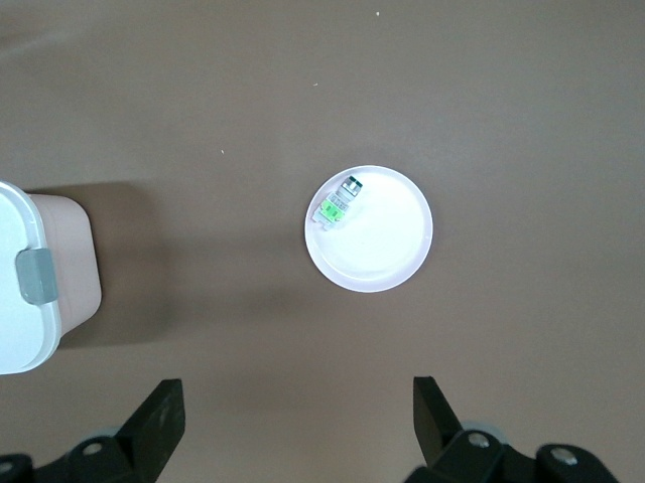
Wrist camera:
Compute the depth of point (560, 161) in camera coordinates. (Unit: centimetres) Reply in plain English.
From where the picture was taken, point (560, 161) is about 55.5 centimetres away.
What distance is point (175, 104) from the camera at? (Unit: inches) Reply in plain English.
Relative to the camera, point (175, 104) sits at a depth of 22.5 inches.
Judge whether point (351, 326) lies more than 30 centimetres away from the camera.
Yep
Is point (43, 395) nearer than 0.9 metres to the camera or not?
Yep
